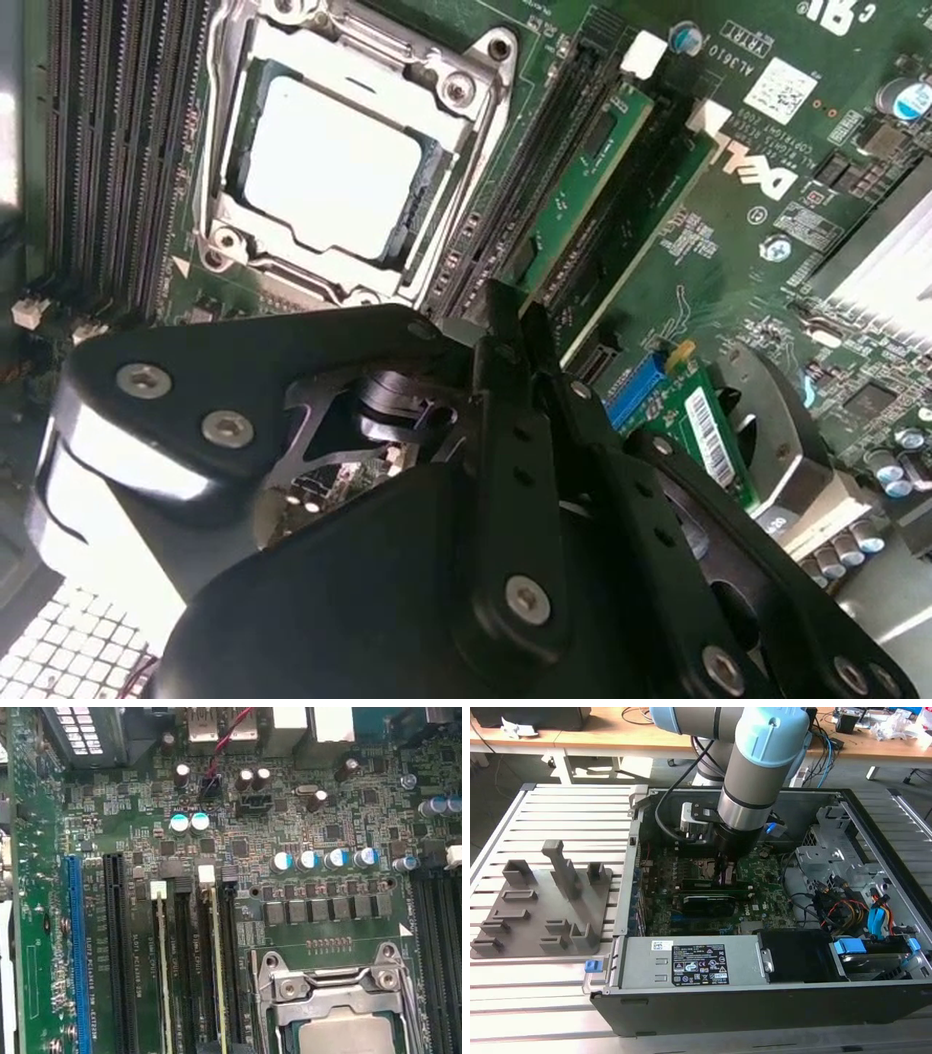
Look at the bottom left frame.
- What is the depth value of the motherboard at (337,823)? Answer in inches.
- 8.1 in
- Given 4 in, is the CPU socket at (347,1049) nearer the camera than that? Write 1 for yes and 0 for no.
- 0
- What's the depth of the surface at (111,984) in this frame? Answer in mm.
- 170 mm
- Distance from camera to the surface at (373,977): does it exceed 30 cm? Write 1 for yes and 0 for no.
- 0
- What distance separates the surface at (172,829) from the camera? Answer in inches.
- 7.4 in
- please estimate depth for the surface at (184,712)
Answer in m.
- 0.187 m
